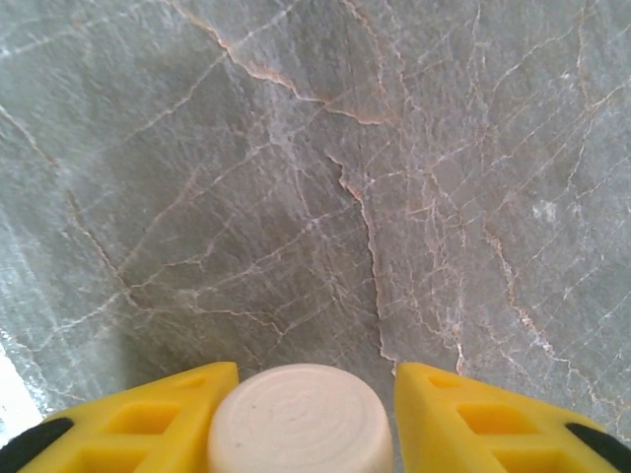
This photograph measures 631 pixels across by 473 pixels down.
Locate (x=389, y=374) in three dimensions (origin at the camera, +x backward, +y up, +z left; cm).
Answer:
(-10.9, -3.9, -2.2)

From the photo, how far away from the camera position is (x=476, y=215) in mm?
103

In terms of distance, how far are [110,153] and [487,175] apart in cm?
8.9

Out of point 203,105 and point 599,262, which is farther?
point 599,262

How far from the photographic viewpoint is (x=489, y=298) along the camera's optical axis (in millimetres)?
113

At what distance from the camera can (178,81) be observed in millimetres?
73

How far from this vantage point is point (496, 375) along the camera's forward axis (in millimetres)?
123

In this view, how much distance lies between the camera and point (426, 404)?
0.071m

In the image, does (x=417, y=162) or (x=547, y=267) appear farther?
(x=547, y=267)

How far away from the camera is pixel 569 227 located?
0.379 feet

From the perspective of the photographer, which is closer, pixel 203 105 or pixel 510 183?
pixel 203 105

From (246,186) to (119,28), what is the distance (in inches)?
1.42

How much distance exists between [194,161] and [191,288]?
0.027 m

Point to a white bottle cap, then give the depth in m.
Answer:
(299, 425), 0.065 m

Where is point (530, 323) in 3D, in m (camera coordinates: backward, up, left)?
(-0.122, -0.027, -0.070)

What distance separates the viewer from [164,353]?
0.284 ft

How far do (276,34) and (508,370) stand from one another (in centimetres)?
11.9

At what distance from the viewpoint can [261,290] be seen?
0.295 ft
